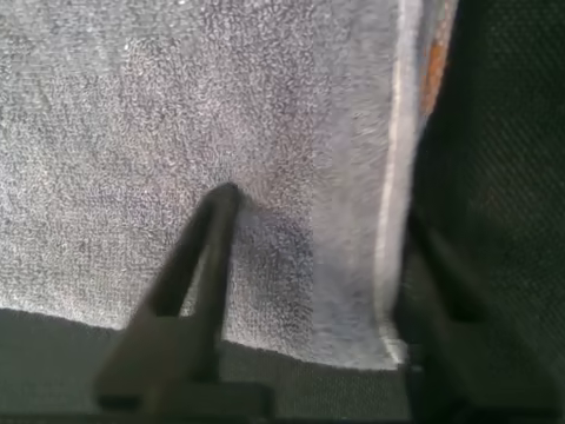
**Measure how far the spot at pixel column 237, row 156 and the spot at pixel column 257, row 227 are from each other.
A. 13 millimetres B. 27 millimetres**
B

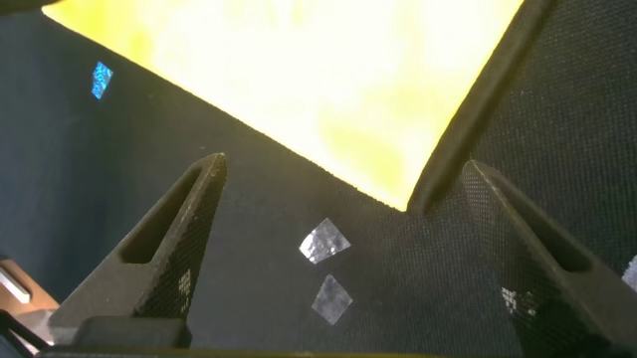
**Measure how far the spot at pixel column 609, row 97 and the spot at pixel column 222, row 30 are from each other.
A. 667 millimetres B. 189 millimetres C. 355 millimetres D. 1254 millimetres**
B

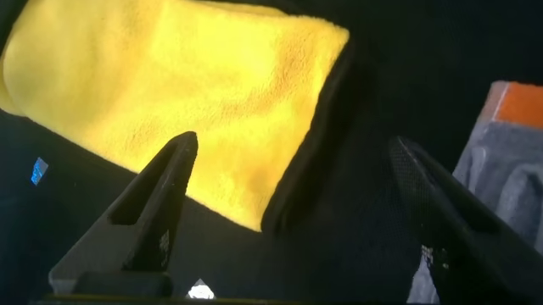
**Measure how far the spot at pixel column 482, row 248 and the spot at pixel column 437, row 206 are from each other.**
18 millimetres

